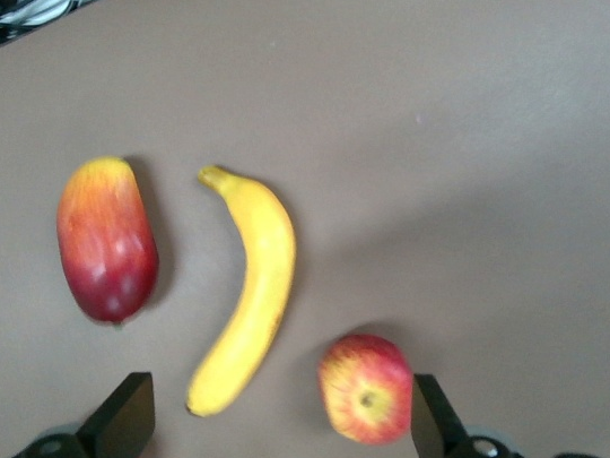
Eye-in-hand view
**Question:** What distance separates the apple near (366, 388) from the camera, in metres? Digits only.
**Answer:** 0.293

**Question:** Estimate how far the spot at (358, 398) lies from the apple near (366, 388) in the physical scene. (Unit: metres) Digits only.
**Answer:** 0.009

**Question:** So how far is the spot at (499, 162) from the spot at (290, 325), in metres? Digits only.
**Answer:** 0.211

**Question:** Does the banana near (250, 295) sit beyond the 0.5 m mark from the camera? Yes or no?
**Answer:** no

